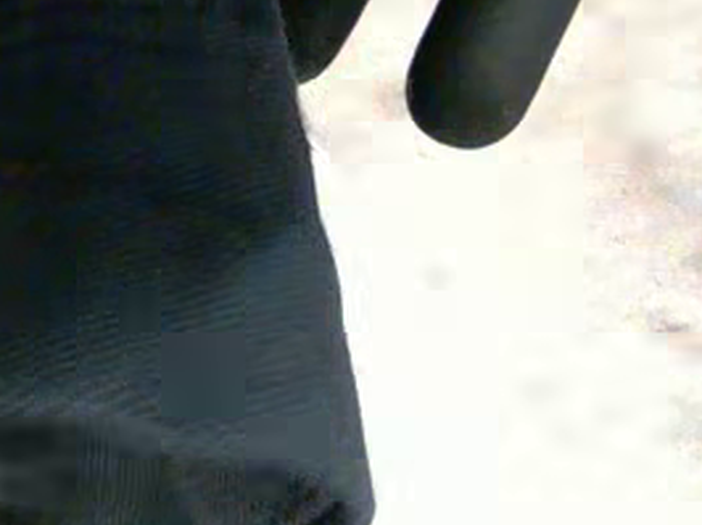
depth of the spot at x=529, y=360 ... 69.1 centimetres.
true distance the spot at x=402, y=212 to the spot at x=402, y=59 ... 9.9 centimetres.
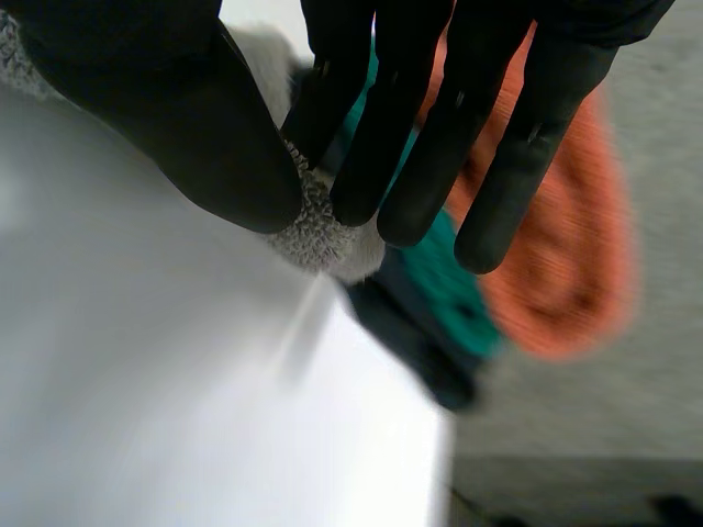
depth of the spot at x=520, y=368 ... 94.2 centimetres.
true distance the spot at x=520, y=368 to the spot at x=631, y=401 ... 23.5 centimetres.
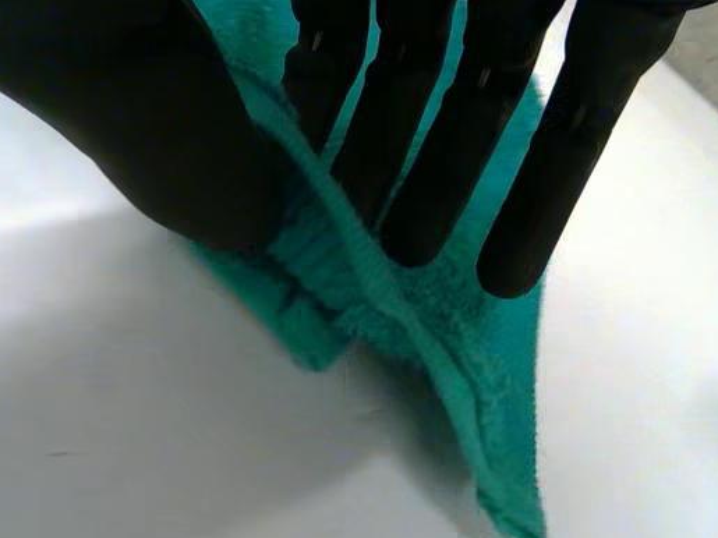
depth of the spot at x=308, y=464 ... 11.4 centimetres.
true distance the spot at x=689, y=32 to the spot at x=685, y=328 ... 43.3 centimetres.
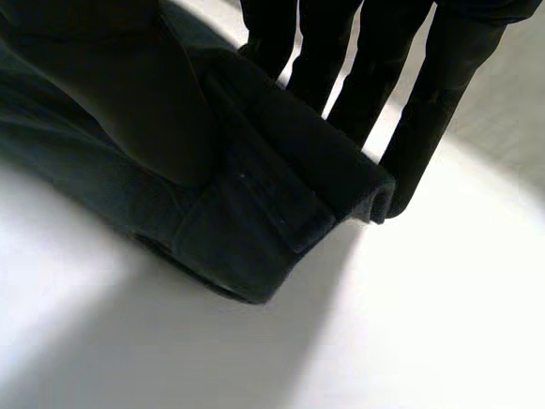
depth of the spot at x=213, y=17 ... 56.0 centimetres.
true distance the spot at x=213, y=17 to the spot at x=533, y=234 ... 53.5 centimetres.
